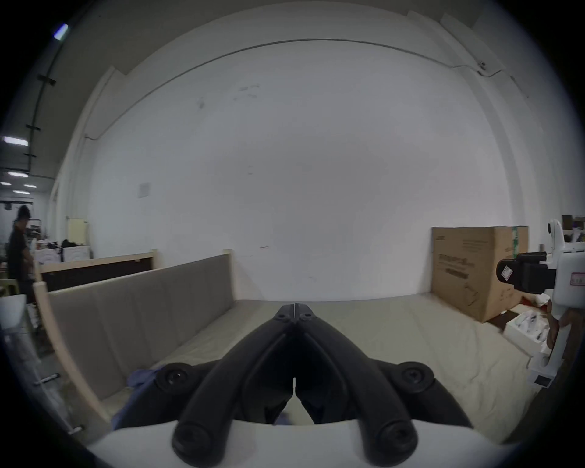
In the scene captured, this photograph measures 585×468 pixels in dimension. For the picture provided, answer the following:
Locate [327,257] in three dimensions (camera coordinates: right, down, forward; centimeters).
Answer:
(23.1, 14.9, 114.0)

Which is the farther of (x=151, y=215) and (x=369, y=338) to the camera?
(x=151, y=215)

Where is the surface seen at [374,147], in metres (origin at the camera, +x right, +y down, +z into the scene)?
(0.597, -0.643, 1.077)

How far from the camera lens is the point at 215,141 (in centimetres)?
122.6

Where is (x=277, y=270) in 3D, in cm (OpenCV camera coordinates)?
(-10.8, 25.1, 118.8)

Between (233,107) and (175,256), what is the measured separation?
142.0 cm

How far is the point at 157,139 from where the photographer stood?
131.5cm

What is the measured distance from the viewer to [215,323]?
32.53 inches

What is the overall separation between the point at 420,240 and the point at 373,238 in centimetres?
38.9

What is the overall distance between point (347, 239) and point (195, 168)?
1337 millimetres

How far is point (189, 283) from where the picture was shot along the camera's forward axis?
0.72 meters

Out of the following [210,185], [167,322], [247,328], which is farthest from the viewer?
[210,185]

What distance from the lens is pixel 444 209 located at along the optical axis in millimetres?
1006

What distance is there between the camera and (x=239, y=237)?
1.22m

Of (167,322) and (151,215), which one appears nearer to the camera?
(167,322)

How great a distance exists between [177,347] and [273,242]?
864mm

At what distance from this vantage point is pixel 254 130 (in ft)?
3.88

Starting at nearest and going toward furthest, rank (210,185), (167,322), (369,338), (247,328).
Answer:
(167,322)
(369,338)
(247,328)
(210,185)

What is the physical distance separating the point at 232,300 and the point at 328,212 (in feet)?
2.98

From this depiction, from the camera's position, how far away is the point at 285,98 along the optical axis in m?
1.15

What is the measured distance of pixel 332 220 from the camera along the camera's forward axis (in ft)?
3.71

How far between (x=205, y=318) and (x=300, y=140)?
131.0cm

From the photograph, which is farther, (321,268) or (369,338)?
(321,268)
